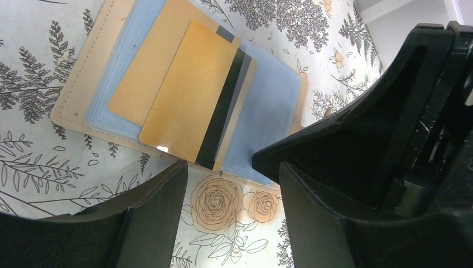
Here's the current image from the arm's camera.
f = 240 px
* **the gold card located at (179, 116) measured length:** 3.3 inches.
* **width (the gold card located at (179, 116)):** 1.4 inches.
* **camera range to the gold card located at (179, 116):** 5.7 inches.
